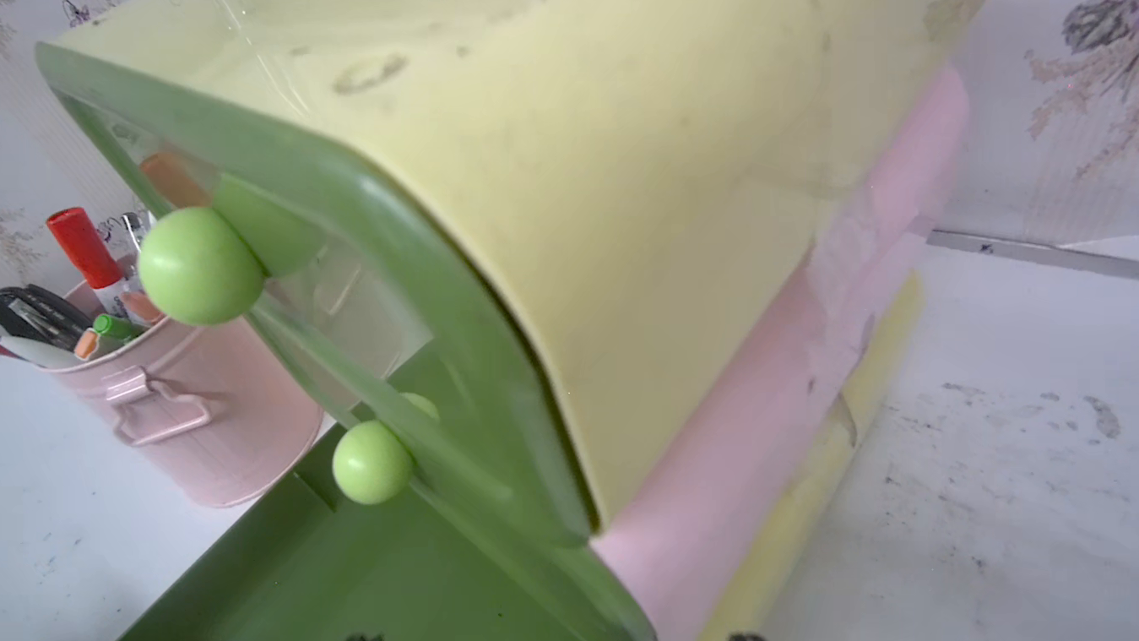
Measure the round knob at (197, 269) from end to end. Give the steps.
Real size ~ 2.1 cm
Edge pixels: (160, 308), (235, 232)
Size in pixels = sqrt((235 - 160)**2 + (308 - 232)**2) = 107 px
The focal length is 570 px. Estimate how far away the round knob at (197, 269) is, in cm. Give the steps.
Distance from the camera = focal length * real size / size in pixels = 570 * 2.1 / 107 = 11.2 cm
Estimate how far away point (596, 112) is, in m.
0.068
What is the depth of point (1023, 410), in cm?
25.9
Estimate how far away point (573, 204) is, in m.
0.066
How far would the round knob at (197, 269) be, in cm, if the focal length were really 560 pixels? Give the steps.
Distance from the camera = focal length * real size / size in pixels = 560 * 2.1 / 107 = 11.0 cm
